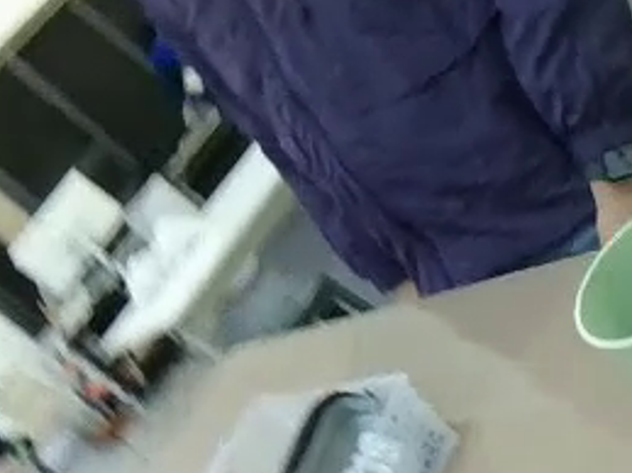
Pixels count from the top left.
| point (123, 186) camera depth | 565 centimeters |
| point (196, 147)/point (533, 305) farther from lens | point (196, 147) |
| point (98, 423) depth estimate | 494 centimeters |
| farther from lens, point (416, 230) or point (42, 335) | point (42, 335) |
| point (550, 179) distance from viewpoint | 84 centimeters |
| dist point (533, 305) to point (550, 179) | 15 centimeters |
